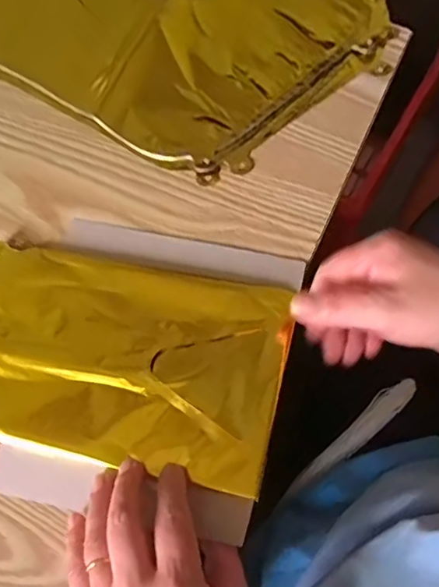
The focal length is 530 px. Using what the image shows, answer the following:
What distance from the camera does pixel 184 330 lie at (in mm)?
347

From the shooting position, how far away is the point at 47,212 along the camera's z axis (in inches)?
15.75

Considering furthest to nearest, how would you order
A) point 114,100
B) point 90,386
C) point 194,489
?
point 114,100
point 90,386
point 194,489

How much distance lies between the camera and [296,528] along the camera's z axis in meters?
0.41

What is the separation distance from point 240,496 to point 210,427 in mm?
45

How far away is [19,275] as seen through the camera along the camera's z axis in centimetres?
37.0

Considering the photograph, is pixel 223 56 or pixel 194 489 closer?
pixel 194 489

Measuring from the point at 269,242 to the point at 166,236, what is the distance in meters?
0.07

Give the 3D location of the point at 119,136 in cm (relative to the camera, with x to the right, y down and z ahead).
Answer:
(-7.1, -10.3, 42.2)

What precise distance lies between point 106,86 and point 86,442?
26.2 cm

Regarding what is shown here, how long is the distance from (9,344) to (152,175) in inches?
6.10

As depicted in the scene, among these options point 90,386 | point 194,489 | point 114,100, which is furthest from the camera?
point 114,100

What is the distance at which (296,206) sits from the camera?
39.6 centimetres

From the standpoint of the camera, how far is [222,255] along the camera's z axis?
37.6 cm

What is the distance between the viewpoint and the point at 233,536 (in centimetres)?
27.4

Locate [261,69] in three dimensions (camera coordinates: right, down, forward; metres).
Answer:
(0.031, -0.154, 0.447)

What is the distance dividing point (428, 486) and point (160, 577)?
21.7cm

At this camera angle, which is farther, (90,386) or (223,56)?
(223,56)

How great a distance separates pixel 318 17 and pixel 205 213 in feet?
0.58

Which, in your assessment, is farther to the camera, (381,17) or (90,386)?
(381,17)

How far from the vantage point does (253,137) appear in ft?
1.38

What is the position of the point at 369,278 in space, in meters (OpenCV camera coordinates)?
(0.090, -0.005, 0.333)

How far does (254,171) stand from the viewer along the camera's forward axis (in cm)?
41.0
